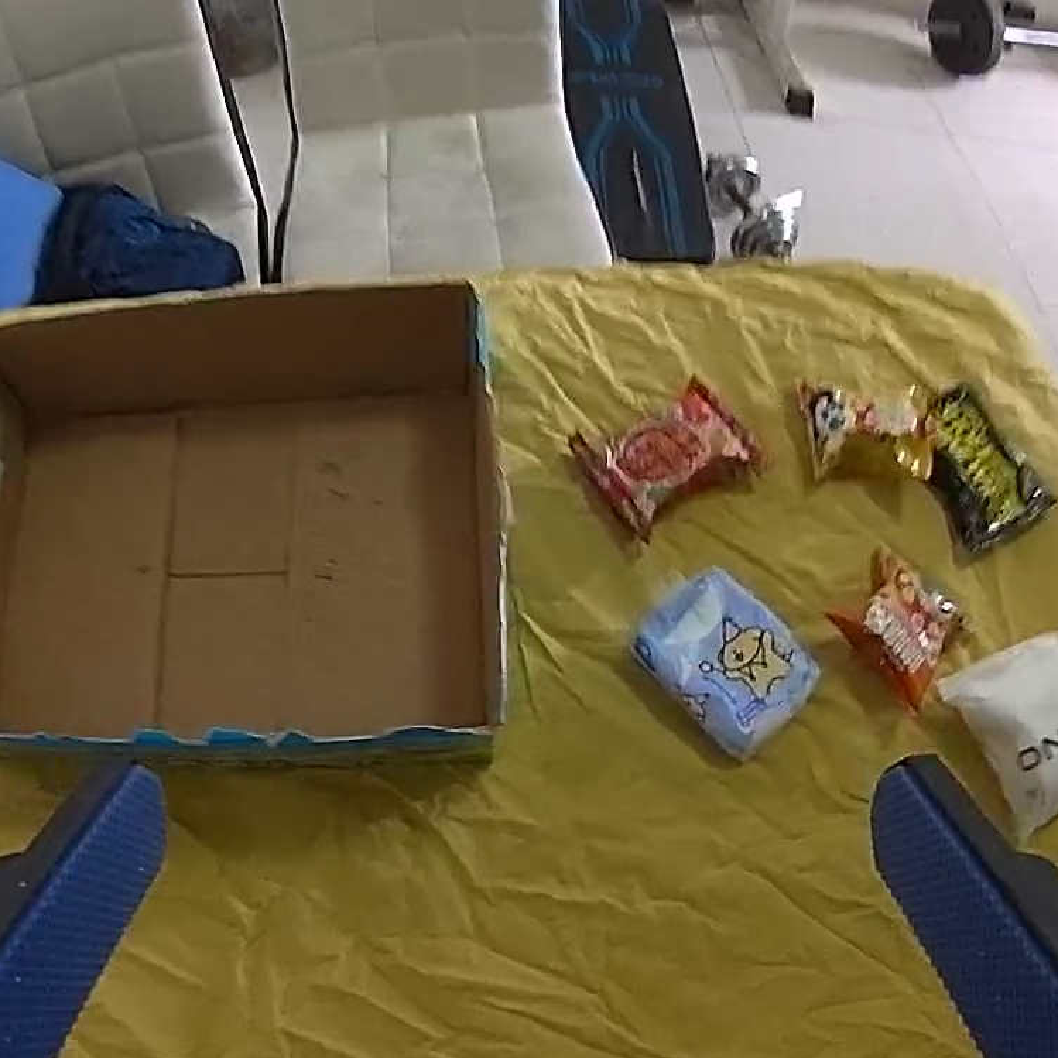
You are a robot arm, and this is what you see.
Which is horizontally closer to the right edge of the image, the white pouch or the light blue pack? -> the white pouch
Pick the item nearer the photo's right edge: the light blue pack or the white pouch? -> the white pouch
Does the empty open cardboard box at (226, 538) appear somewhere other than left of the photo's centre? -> no
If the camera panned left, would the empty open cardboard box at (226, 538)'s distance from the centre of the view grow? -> no
